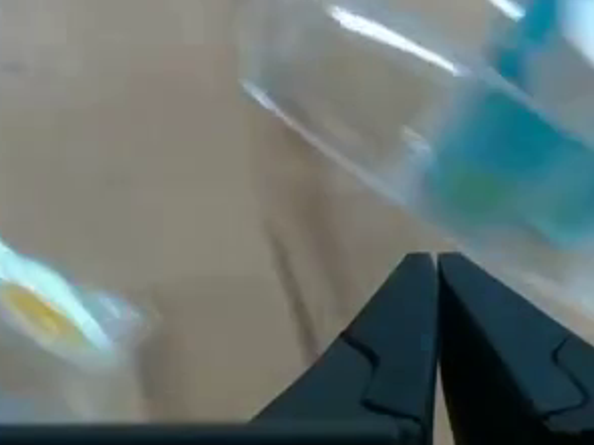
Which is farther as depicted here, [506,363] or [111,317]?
[111,317]

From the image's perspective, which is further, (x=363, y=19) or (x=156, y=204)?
(x=363, y=19)

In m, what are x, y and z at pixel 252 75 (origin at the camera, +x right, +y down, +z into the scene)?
(-0.014, -0.048, 0.214)

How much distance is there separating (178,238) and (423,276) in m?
0.114

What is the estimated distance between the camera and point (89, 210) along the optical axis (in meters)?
0.195

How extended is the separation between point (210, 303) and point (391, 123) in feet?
0.267

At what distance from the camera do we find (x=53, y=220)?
0.193m

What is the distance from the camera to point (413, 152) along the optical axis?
211 millimetres

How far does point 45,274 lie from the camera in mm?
188

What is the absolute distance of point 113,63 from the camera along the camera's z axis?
21.1 centimetres

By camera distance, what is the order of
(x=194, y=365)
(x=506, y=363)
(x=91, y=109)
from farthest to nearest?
(x=91, y=109) > (x=194, y=365) > (x=506, y=363)

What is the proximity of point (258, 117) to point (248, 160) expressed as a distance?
0.015m

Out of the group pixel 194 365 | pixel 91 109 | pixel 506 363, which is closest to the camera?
pixel 506 363

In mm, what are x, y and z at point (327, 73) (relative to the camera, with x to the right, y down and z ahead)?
(10, -50, 218)

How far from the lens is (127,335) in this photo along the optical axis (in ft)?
0.610

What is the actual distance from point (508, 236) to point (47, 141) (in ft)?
0.466

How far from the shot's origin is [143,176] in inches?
7.88

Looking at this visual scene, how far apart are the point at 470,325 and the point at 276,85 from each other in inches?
5.81

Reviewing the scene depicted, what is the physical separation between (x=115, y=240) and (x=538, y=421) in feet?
0.500

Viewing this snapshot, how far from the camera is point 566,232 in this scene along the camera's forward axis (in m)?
0.199

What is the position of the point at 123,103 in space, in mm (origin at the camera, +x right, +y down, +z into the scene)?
(-52, -37, 207)

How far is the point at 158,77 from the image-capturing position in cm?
21.1

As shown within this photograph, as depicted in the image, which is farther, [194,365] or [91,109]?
[91,109]
